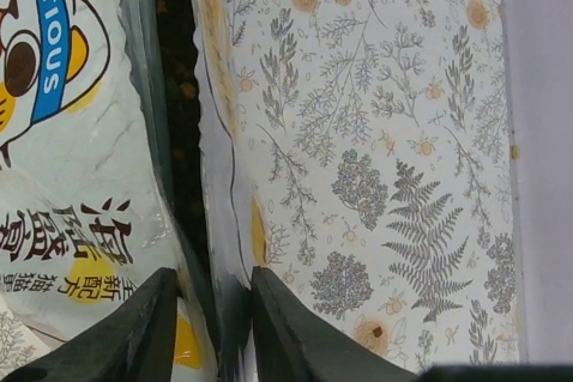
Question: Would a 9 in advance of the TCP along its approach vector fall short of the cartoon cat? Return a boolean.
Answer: false

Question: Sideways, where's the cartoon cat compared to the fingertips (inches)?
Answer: 3.0 in to the left

